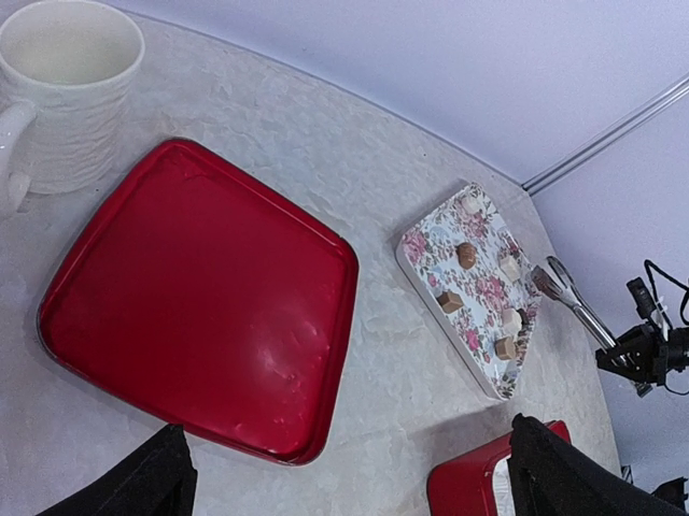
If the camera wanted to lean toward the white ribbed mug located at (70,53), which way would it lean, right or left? Left
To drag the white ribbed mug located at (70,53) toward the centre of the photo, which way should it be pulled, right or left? Right
